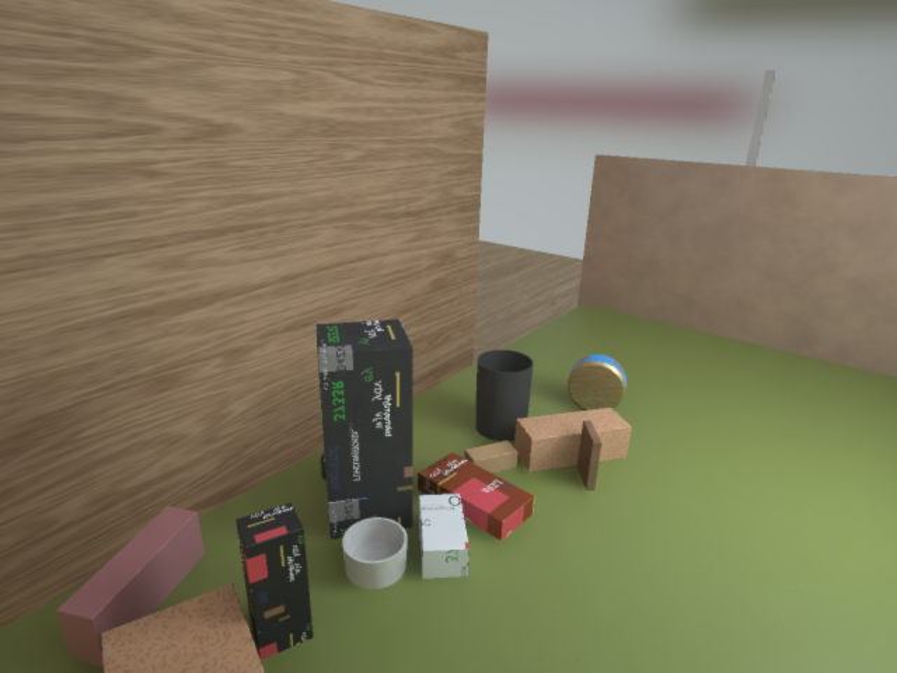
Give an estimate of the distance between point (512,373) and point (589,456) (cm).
~14 cm
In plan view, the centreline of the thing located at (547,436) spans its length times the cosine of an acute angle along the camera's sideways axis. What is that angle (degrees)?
~15°
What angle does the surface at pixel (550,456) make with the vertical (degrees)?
~0°
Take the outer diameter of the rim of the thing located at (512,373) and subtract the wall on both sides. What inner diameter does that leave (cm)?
~7 cm
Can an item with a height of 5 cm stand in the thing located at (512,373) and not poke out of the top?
Yes
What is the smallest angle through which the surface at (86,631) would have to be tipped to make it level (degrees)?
~90°
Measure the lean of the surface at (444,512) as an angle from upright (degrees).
~90°
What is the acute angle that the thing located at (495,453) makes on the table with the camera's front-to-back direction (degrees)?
~66°
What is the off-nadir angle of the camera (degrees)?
~68°
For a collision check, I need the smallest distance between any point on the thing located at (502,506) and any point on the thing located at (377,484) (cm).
~2 cm
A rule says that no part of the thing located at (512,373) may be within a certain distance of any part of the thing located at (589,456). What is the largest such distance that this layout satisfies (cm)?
~9 cm
